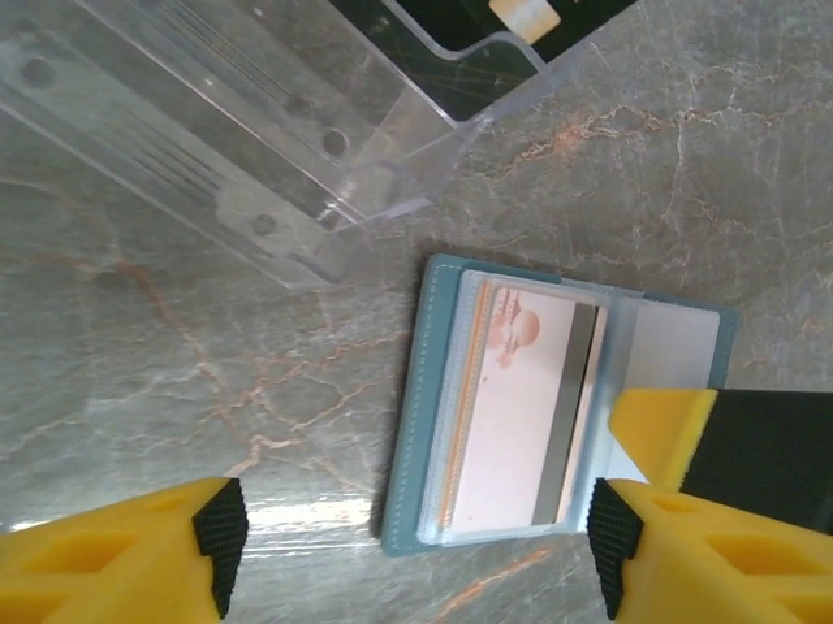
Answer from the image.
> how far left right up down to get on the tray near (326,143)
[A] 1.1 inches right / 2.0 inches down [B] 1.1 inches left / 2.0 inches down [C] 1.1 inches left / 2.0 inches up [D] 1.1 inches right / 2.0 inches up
[C]
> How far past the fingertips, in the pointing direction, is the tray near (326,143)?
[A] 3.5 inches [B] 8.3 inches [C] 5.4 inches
[A]
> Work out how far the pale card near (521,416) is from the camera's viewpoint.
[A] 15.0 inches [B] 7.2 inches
[B]
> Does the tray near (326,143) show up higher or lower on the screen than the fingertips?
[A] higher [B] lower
[A]
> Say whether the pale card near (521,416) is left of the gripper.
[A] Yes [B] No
[B]
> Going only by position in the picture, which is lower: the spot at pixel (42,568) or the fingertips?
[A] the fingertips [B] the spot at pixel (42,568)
[B]
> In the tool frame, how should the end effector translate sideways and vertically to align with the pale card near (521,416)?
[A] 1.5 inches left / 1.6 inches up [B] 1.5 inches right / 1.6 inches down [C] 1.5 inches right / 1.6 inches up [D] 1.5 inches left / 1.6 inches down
[B]
